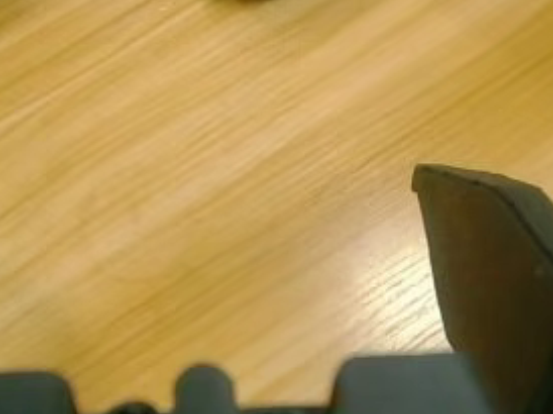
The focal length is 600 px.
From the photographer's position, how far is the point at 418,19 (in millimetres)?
350

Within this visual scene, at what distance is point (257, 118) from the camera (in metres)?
0.319

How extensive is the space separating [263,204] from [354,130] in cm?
6.3

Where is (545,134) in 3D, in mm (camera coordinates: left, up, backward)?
(-139, 37, -340)

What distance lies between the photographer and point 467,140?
1.090 feet

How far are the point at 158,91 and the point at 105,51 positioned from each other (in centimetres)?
3.7

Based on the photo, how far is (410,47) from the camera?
34.4 cm

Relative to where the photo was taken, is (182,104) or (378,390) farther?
(182,104)

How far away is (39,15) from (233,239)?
16.3 cm

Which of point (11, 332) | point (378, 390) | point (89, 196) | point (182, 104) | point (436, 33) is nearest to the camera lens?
point (378, 390)

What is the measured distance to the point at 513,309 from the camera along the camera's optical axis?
3.72 inches

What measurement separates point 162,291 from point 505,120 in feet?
0.660

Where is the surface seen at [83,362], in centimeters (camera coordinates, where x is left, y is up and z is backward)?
(9.1, -7.4, -27.1)

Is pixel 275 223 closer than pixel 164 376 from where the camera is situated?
No

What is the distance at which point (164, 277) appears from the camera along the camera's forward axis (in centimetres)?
28.8

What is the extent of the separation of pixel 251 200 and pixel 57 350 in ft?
0.396

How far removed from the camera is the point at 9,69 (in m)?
0.307

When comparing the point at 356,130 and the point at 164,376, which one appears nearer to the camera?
the point at 164,376

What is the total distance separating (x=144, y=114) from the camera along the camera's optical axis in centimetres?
31.1

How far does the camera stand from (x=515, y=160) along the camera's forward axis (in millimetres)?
333

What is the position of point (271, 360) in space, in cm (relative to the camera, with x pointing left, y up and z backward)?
(0.2, -7.3, -28.5)

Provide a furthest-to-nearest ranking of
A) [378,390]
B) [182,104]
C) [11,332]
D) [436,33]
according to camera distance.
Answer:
[436,33], [182,104], [11,332], [378,390]

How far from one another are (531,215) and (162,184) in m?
0.227
